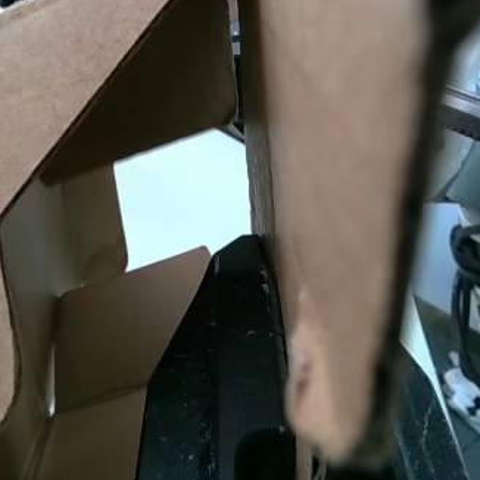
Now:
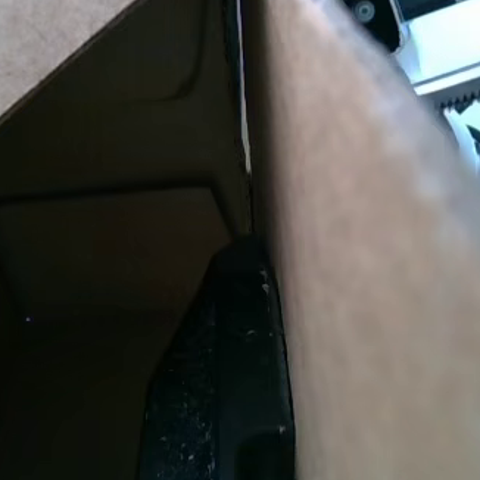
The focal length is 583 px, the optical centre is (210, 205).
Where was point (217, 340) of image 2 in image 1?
on the gripper
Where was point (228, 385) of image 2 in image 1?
on the gripper
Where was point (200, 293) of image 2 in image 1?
on the gripper
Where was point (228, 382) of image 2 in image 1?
on the gripper
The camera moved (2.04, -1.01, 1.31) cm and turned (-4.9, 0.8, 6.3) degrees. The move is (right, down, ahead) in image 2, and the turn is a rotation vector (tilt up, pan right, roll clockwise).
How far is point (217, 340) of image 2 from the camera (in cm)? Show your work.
Same point in image 1: it moves with the camera, so can't triangulate
Estimated depth ~ 6.6 cm
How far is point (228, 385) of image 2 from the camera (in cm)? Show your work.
Same point in image 1: it moves with the camera, so can't triangulate
Estimated depth ~ 6.2 cm
